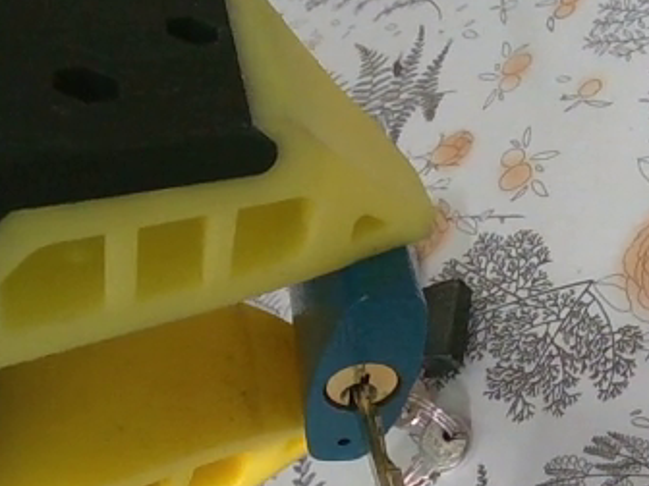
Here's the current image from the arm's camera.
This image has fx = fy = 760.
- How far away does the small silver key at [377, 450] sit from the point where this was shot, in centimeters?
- 10.4 centimeters
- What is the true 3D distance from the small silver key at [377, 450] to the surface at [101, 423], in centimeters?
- 3.9 centimeters
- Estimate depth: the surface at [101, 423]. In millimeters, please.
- 108 millimeters
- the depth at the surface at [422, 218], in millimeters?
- 102 millimeters
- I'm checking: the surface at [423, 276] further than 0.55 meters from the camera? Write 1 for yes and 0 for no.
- 0
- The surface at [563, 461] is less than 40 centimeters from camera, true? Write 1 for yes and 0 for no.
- 1
